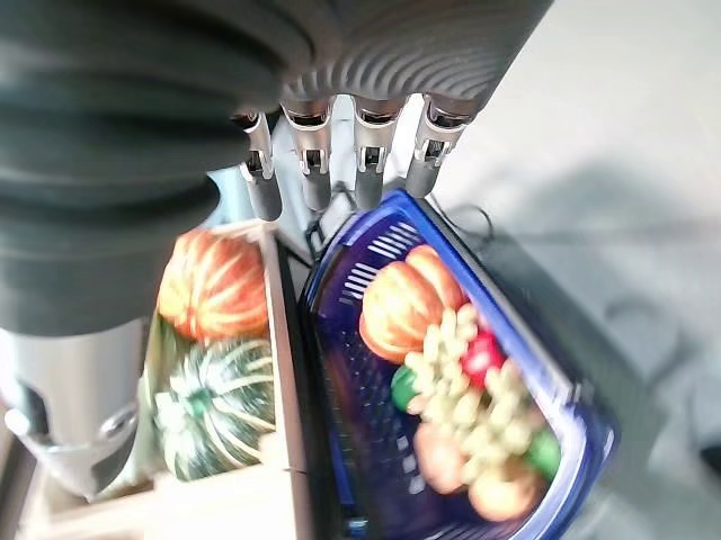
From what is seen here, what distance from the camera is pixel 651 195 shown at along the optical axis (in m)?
0.648

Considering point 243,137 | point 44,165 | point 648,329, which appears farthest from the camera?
point 648,329

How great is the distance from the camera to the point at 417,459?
571mm

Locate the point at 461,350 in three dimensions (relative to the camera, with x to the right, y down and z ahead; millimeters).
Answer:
(180, 94, 547)

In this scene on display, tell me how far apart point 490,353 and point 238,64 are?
53.9 cm

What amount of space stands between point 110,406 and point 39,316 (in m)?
0.025

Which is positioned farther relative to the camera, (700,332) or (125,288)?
(700,332)

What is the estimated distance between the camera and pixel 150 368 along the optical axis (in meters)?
0.608

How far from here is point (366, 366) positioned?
0.677 metres

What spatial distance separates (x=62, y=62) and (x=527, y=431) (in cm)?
54.8

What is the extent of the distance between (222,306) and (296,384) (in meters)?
0.196

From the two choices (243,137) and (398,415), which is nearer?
(243,137)

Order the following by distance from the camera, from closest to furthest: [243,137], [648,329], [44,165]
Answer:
[44,165] → [243,137] → [648,329]

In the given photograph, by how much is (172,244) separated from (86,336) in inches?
0.83

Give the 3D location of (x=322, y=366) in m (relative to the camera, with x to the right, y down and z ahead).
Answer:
(-0.032, 0.131, 0.605)

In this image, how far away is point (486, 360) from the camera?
0.523 m

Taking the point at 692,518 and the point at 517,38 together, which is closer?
the point at 517,38

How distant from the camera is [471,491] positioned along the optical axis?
1.663ft

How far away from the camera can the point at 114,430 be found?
0.076 m

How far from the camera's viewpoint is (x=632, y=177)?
2.224ft

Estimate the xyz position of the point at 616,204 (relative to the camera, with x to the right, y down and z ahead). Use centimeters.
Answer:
(51.4, -15.7, 68.4)

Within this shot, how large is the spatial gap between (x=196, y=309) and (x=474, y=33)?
24.94 inches

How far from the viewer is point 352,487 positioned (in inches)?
19.21
